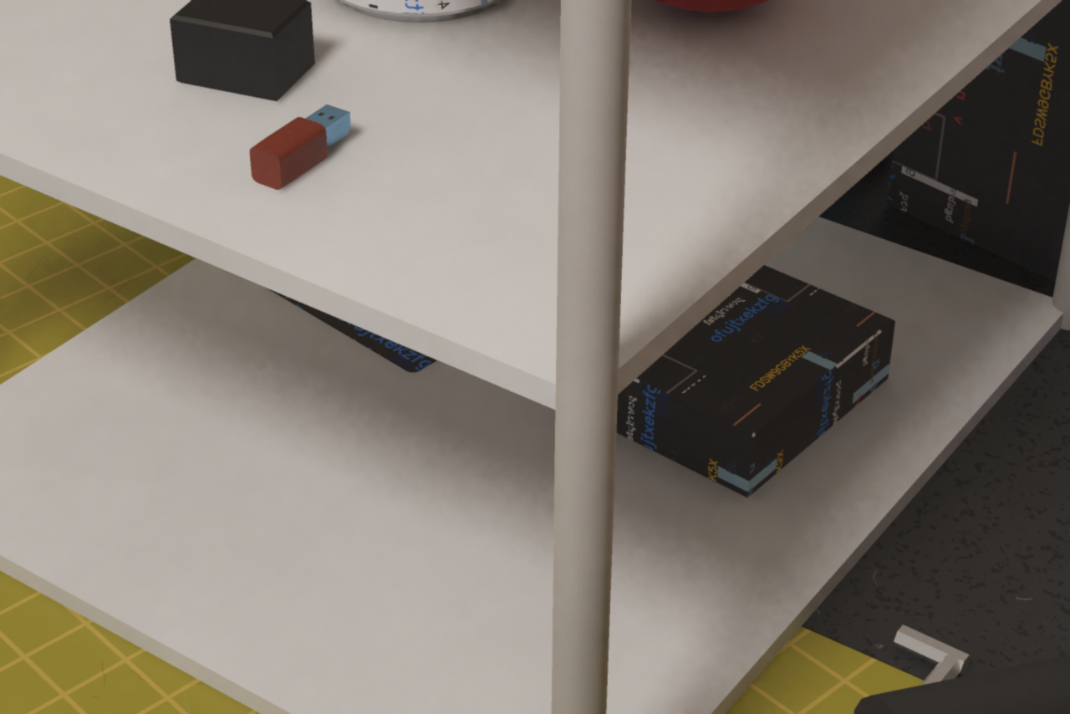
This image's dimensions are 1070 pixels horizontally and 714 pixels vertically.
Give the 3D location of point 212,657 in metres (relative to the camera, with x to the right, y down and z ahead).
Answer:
(-0.099, 0.092, 0.638)

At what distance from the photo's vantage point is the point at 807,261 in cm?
82.2

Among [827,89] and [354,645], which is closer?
[827,89]

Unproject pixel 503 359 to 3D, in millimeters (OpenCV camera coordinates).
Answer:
(-7, 0, 489)

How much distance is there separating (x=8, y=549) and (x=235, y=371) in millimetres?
118

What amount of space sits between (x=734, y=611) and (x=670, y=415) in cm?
8.1

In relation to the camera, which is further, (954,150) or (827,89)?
(954,150)

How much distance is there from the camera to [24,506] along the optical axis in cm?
69.6

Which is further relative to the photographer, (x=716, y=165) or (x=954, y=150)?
(x=954, y=150)

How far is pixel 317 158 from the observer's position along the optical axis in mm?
559

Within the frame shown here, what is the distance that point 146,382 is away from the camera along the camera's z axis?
2.474ft

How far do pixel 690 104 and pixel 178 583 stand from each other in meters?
0.227

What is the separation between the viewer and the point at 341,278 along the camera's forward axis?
517 mm

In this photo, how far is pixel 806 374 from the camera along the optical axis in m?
0.714

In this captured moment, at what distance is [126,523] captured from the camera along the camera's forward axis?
68.9 centimetres

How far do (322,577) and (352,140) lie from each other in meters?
0.162

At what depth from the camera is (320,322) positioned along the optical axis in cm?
78.6
